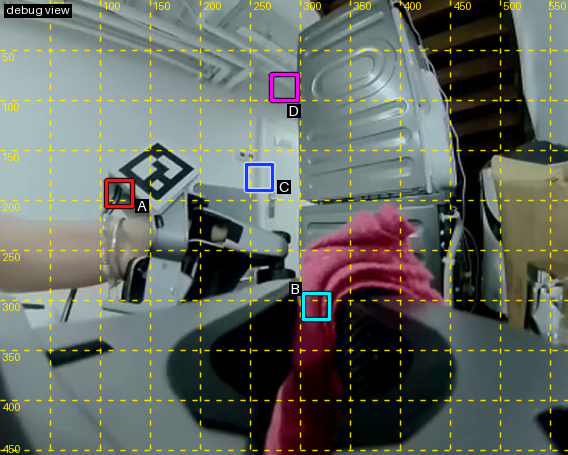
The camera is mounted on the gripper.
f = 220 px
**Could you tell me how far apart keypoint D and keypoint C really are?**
Somewhere around 124.9 cm.

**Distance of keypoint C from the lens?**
That's 246.4 cm.

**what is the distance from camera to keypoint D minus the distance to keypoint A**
Around 225.9 cm deeper.

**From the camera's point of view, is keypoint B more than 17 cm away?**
no

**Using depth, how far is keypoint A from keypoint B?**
approx 21.5 cm

